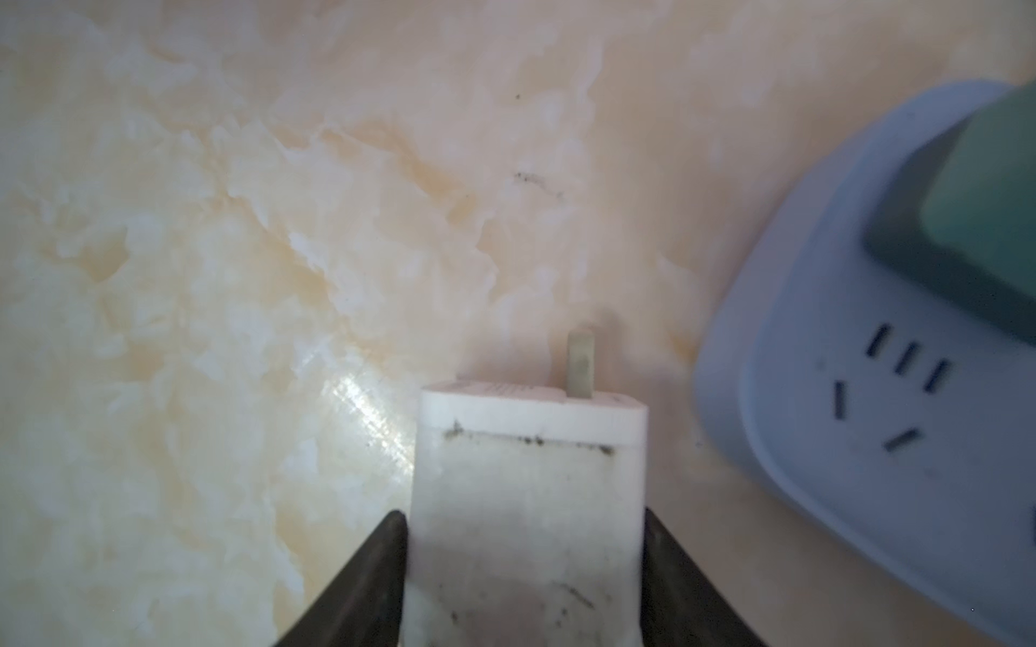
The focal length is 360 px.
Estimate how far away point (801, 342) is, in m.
0.078
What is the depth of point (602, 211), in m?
0.113
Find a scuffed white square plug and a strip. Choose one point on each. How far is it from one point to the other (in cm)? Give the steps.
Scuffed white square plug: pixel (527, 505), depth: about 7.7 cm
Strip: pixel (897, 392), depth: about 7.6 cm
Difference across the image: about 8.1 cm
Depth difference = 7.7 - 7.6 = 0.1 cm
Total distance = sqrt(difference across the image^2 + depth difference^2) = sqrt(8.1^2 + 0.1^2) = 8.1 cm
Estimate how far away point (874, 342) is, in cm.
7.7
